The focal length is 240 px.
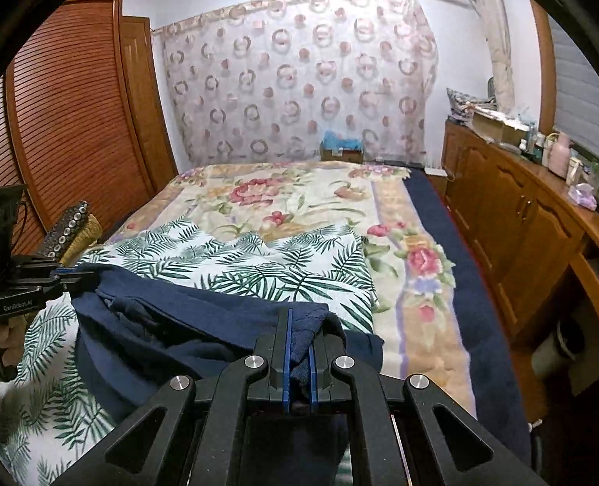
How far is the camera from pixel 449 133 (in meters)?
1.546

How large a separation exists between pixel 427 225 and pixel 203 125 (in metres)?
1.959

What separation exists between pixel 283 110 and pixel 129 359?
6.485ft

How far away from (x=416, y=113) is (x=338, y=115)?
62.5cm

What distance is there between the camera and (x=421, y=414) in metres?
0.048

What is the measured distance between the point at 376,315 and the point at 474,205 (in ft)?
4.358

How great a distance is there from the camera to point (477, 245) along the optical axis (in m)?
1.247

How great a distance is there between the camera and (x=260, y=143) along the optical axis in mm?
1920

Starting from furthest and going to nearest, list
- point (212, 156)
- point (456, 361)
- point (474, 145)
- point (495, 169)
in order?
1. point (212, 156)
2. point (474, 145)
3. point (495, 169)
4. point (456, 361)

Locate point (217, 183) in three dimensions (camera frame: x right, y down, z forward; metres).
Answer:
(-0.395, -0.290, 1.115)

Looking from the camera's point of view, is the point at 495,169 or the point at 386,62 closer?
the point at 495,169

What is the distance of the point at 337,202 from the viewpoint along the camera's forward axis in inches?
35.04

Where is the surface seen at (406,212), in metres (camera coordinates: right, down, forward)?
(0.388, -0.114, 0.824)

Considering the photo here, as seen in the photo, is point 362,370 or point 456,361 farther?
point 456,361

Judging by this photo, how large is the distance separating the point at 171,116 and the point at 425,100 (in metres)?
2.181

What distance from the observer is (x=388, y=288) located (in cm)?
54.3

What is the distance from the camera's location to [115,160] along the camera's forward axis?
2.980 feet

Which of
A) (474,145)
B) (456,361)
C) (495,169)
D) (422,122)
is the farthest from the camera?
(422,122)

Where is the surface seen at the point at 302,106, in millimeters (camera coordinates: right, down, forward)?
(26, -1075, 1705)

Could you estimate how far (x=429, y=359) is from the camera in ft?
1.273

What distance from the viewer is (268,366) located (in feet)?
0.234

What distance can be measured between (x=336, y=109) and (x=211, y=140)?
1.108 m

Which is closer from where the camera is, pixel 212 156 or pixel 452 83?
pixel 452 83
